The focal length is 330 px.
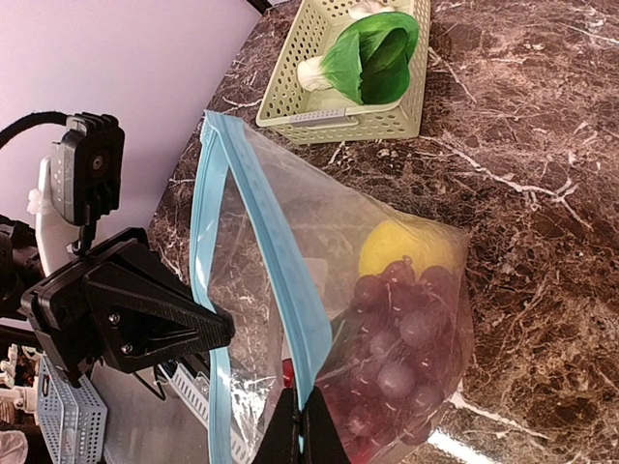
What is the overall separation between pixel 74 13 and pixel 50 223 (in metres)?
0.638

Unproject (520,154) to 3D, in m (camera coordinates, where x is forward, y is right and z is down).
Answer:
(0.288, 0.231, -0.082)

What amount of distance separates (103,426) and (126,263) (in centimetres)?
71.2

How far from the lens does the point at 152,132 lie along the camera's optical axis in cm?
67.8

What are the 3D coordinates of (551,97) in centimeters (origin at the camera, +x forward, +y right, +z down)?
(27.6, 28.2, -15.2)

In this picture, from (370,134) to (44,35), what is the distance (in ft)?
2.145

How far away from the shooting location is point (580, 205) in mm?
238

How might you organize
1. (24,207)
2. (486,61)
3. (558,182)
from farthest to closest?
(24,207)
(486,61)
(558,182)

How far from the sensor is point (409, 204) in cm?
35.2

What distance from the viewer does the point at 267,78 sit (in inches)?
23.57

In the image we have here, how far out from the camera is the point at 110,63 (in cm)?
56.0

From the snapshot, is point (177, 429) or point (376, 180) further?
point (177, 429)

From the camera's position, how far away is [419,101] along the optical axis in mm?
356

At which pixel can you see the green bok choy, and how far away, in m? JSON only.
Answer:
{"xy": [372, 58], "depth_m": 0.285}

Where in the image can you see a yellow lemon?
[406, 246]

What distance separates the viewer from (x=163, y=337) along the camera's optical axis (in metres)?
0.165

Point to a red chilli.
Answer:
(288, 372)

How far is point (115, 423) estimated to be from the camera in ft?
1.899

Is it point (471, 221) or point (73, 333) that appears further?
point (471, 221)

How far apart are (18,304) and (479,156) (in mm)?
452
